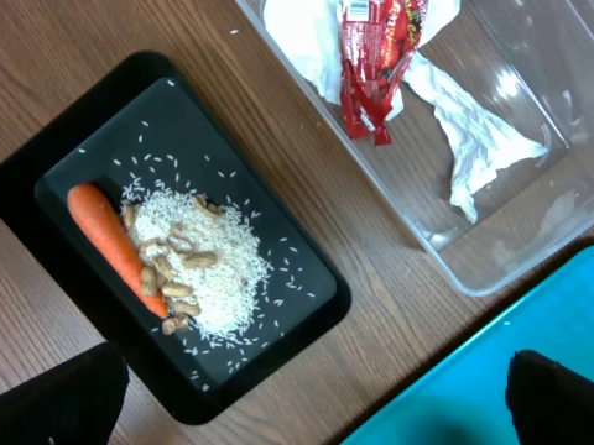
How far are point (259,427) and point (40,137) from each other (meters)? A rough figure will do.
0.32
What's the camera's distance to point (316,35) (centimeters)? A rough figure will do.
33
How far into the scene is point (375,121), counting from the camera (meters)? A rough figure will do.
0.32
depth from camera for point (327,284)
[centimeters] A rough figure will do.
36
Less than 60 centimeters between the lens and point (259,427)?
Yes
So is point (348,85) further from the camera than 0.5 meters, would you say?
No
